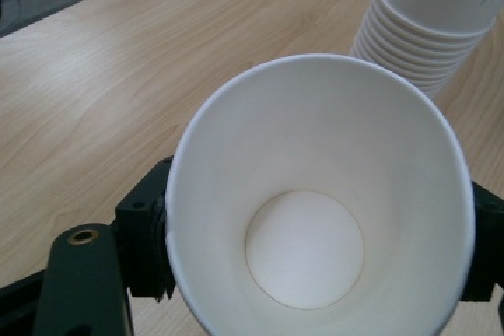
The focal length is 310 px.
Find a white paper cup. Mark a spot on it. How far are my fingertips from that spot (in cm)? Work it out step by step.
Where the fingertips would meet: at (291, 188), depth ≈ 11.4 cm
White paper cup: at (321, 212), depth ≈ 12.7 cm
Ahead = object depth - fingertip depth = 12.7 - 11.4 = 1.3 cm
Right of the fingertips ≈ 1.4 cm
Down from the fingertips ≈ 1.1 cm
Straight-line distance = sqrt(ahead^2 + right^2 + down^2) = sqrt(1.3^2 + 1.4^2 + 1.1^2) = 2.2 cm
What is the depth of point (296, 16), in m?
0.331
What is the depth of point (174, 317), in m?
0.173
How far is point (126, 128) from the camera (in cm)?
23.6
